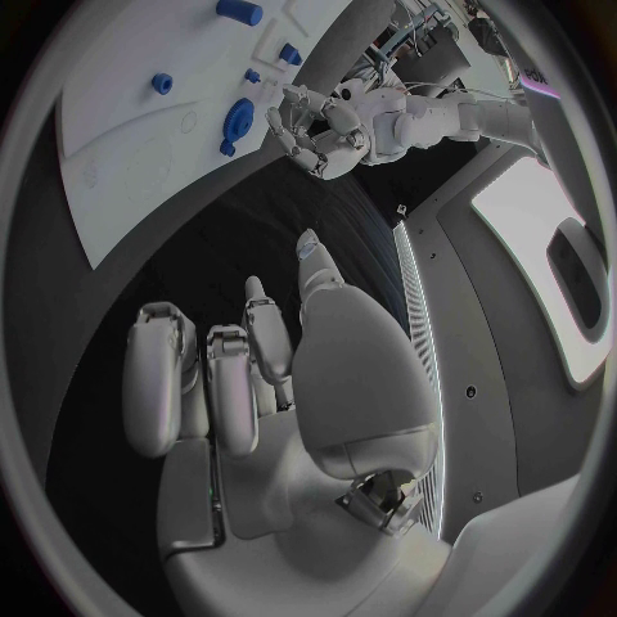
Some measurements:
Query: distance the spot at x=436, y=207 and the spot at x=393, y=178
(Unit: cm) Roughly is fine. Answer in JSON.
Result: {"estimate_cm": 84}
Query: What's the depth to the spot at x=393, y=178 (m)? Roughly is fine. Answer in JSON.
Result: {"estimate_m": 2.44}
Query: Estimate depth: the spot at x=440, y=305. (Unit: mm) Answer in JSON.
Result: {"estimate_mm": 1695}
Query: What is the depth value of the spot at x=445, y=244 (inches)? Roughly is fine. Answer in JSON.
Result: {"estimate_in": 74}
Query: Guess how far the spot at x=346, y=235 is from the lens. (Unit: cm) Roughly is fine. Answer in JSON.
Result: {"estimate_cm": 149}
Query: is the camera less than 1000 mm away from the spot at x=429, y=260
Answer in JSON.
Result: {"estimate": false}
